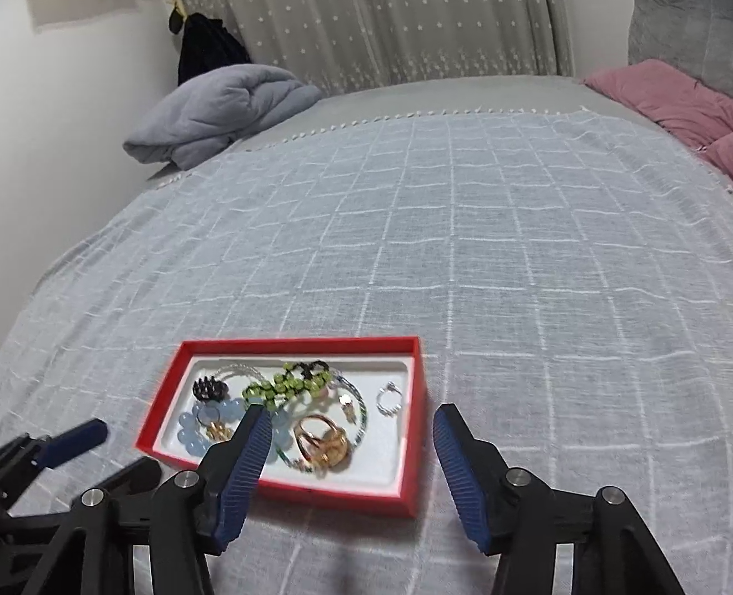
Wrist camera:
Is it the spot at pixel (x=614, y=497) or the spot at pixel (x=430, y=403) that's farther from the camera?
The spot at pixel (x=430, y=403).
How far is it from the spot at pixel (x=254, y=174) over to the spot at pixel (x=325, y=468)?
634 mm.
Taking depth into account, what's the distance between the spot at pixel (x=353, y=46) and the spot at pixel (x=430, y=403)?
2218 mm.
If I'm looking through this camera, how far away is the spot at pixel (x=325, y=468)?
166 mm.
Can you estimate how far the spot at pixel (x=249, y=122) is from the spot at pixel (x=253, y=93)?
121 mm.
